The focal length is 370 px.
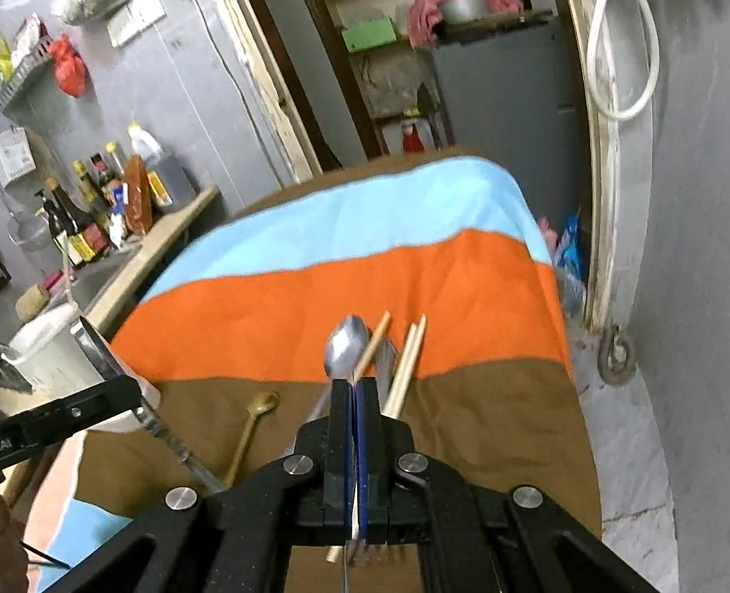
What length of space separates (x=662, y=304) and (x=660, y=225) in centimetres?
20.3

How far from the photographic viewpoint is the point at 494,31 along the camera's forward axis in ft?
2.79

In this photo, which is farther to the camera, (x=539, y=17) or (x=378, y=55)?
(x=378, y=55)

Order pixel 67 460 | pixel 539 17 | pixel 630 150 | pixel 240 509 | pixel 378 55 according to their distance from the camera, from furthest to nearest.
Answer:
1. pixel 378 55
2. pixel 539 17
3. pixel 630 150
4. pixel 67 460
5. pixel 240 509

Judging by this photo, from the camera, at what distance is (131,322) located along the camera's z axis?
1.491ft

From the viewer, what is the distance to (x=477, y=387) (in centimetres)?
23.8

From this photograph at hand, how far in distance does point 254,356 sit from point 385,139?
6.341ft

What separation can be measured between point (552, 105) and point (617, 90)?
42.0cm

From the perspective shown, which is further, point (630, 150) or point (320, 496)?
point (630, 150)

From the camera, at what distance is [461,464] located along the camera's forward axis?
195 mm

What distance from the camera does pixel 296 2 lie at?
1447mm

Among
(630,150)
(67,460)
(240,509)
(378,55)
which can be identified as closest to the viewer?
(240,509)

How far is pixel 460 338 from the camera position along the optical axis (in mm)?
278

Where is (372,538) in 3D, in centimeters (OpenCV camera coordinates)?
(0.2, 5.1, 6.7)

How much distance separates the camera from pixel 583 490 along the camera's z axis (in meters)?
0.17

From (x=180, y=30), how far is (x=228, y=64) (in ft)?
0.50

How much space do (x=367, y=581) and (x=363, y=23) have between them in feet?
6.45

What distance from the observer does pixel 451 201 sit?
0.40 metres

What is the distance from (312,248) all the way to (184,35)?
0.64 meters

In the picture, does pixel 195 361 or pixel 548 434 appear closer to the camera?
pixel 548 434

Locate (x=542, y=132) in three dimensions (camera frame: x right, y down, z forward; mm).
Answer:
(568, -516, 1004)

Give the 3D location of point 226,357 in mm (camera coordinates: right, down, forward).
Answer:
(-133, 59, 340)

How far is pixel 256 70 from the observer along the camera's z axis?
67.1 cm
